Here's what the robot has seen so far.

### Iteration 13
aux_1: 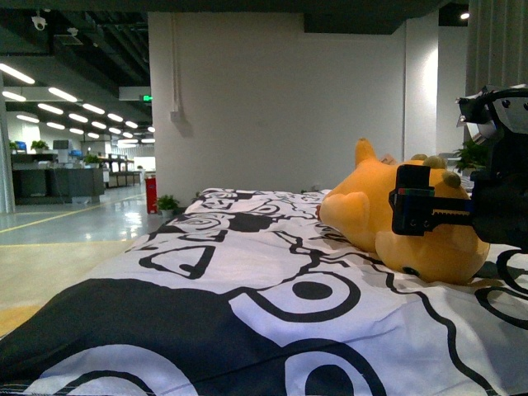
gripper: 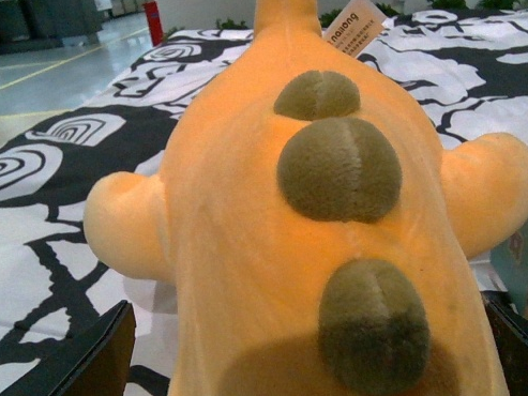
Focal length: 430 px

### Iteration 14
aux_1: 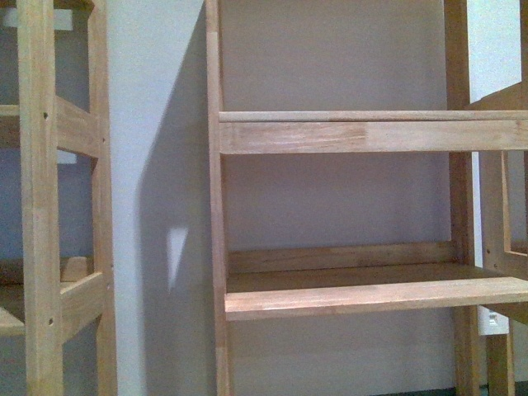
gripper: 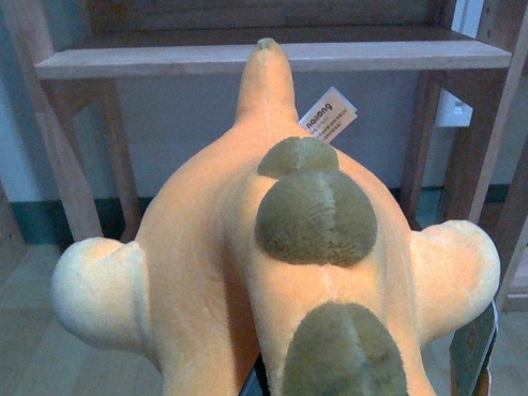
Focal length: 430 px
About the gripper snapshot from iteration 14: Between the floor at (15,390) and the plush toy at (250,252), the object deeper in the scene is the floor.
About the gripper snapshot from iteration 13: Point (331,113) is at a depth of 0.083m.
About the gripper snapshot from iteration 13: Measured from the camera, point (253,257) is 0.076m away.
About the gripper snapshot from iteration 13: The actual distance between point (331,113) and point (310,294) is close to 0.036m.
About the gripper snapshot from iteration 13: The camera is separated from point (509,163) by 0.138m.
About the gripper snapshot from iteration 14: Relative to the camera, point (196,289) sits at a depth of 0.123m.
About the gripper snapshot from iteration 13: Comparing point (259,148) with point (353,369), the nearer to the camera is point (353,369).
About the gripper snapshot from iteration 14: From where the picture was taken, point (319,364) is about 0.061m away.
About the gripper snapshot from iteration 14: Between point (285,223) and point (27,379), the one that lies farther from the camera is point (27,379).
